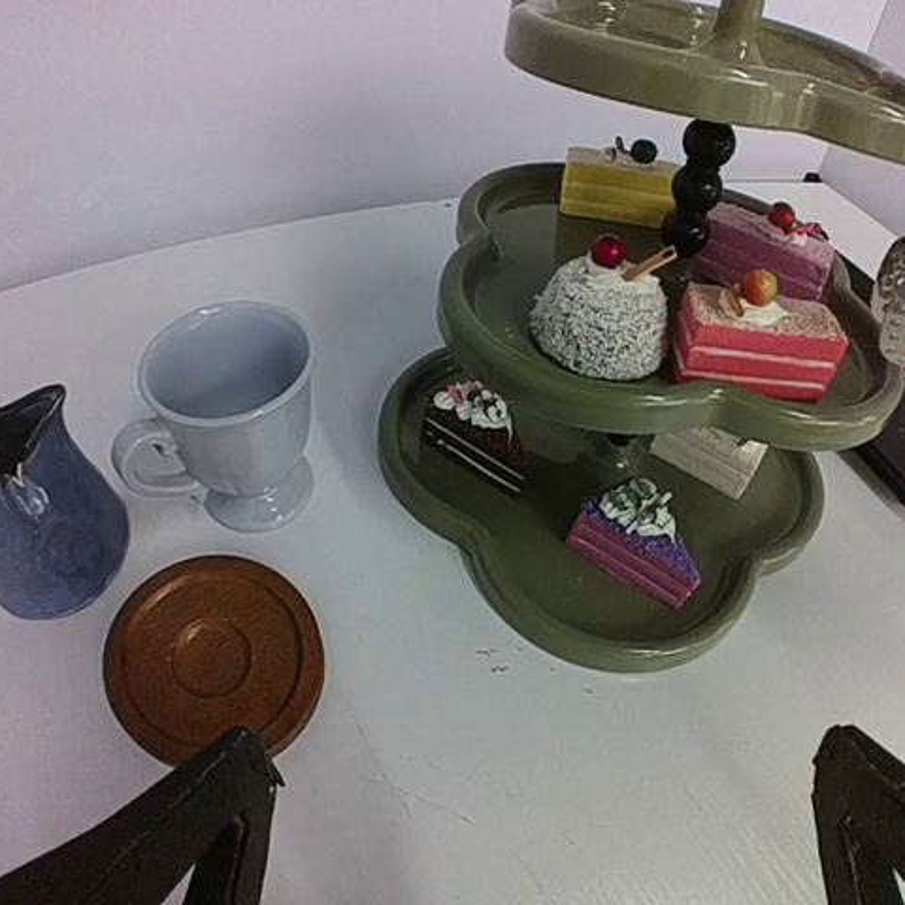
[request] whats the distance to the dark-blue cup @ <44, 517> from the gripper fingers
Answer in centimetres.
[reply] Looks like 27.3cm.
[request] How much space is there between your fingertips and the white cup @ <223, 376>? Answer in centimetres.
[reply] Looks like 28.7cm.
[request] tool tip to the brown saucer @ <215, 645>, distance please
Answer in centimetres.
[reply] Close to 23.7cm.
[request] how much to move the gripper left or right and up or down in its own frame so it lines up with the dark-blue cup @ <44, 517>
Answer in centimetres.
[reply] Move 23.5cm to the left and 4.4cm down.
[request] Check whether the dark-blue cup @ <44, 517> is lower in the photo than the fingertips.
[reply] No.
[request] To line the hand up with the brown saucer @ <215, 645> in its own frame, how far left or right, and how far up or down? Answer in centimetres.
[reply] It's 15.7cm to the left and 11.3cm down in the gripper's frame.
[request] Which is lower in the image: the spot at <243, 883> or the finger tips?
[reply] In the image, the spot at <243, 883> appears lower than the finger tips.
